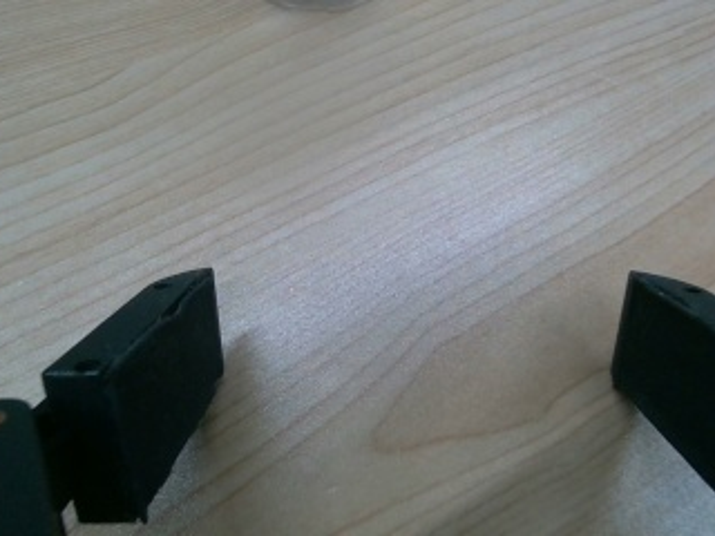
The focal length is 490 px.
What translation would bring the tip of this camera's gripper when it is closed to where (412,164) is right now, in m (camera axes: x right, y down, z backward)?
(0.001, -0.033, -0.012)

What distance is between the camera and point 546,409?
0.313 feet

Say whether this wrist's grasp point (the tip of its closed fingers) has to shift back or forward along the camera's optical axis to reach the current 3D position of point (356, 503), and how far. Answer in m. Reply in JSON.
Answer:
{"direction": "back", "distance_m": 0.024}

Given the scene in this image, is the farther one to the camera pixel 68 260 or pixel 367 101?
pixel 367 101

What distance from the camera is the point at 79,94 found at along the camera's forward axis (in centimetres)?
13.8

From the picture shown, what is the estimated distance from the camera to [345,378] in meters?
0.099

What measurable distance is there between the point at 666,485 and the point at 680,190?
2.82 inches

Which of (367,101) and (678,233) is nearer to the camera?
(678,233)

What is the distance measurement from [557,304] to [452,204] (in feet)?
0.112

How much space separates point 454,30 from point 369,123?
1.89 inches

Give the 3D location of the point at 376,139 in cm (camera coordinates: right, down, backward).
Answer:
(0.5, -3.4, -12.9)

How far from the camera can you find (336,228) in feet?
0.379

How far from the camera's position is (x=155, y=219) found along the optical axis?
0.117 metres

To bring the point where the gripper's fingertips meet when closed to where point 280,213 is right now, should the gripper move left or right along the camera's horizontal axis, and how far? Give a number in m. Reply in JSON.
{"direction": "left", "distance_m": 0.031}

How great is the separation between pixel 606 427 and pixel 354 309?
0.056 meters

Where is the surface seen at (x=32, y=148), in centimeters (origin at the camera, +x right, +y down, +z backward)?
(-8.6, -3.2, -12.9)

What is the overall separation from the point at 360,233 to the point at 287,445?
5.0 cm

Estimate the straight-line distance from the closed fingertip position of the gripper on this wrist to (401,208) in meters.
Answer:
0.022

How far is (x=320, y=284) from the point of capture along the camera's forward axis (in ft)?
0.357

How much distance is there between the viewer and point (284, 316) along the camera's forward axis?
105 millimetres

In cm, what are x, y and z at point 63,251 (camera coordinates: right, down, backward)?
(-6.9, -0.4, -11.4)

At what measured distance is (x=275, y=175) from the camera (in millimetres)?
123

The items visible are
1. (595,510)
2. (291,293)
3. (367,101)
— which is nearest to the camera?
(595,510)

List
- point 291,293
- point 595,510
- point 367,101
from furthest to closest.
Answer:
point 367,101 > point 291,293 > point 595,510

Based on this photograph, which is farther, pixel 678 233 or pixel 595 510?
pixel 678 233

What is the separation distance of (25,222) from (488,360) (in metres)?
0.113

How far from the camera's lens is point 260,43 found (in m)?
0.148
